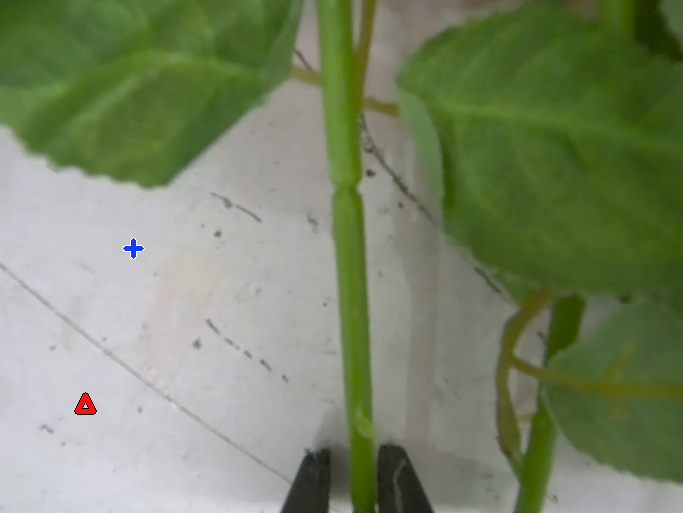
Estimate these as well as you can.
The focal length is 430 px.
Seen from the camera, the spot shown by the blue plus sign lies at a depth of 9 cm.
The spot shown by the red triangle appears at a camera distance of 10 cm.
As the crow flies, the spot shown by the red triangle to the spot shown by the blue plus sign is 4 cm.
